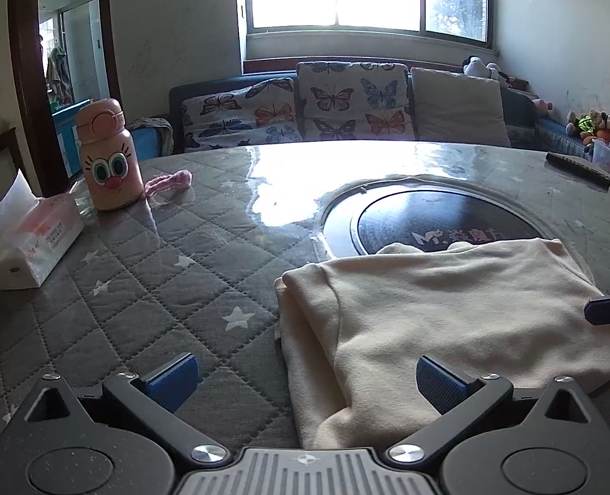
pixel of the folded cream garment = x=451, y=310
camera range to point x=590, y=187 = 18.7 in
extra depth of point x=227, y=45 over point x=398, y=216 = 51.6 in
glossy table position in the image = x=286, y=181
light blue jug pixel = can't see any light blue jug
